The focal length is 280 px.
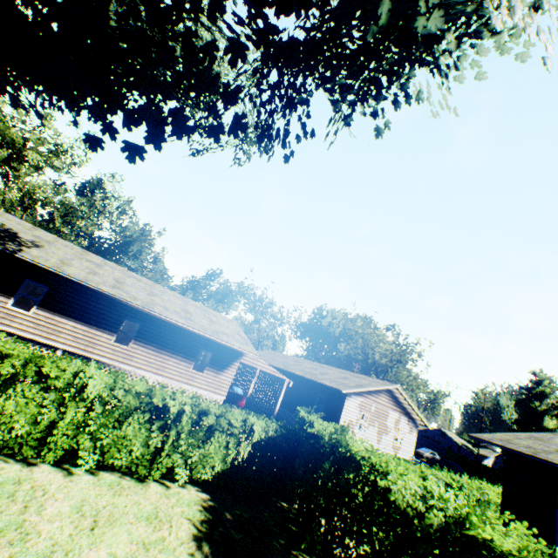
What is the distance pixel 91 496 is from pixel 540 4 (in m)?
14.5

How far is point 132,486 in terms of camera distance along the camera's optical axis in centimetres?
704

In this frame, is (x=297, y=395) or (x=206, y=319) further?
(x=297, y=395)

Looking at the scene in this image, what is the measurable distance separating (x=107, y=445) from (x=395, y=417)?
2439 centimetres

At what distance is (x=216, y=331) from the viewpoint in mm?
19234

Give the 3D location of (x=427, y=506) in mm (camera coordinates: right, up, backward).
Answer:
(2595, -3981, -4871)

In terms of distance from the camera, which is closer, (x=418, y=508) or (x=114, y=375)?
(x=418, y=508)

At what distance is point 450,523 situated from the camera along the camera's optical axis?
4438mm

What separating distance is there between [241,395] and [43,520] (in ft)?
63.1

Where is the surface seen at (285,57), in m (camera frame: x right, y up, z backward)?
(0.17, 5.69, -7.16)

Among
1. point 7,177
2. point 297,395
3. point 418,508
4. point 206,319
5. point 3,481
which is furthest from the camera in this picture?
point 7,177

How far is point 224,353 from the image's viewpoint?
19.6 metres

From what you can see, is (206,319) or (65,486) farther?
(206,319)

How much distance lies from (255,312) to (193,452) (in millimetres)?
57769

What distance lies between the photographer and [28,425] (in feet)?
20.6

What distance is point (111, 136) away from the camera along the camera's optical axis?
7.92 m

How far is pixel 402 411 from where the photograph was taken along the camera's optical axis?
2530 centimetres

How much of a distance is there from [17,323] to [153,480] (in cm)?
1203

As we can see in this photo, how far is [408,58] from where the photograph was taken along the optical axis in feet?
21.7

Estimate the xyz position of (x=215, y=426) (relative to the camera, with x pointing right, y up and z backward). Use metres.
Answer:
(-1.93, -4.52, -8.54)

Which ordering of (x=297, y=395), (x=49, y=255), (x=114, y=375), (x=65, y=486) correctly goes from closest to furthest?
(x=65, y=486), (x=114, y=375), (x=49, y=255), (x=297, y=395)

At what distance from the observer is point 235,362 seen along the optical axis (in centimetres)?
1998

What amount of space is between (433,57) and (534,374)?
3036 inches
